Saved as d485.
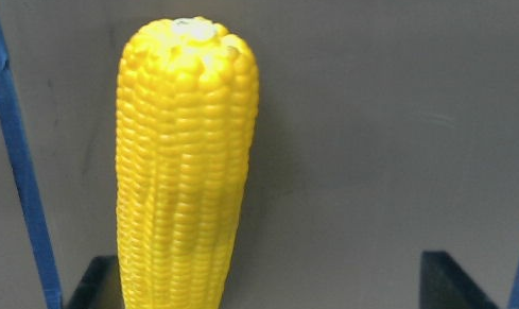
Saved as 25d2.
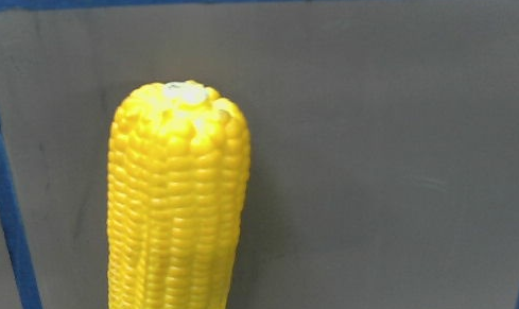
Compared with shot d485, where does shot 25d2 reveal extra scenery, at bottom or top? top
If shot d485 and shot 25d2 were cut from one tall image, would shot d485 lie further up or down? down
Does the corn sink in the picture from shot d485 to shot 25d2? yes
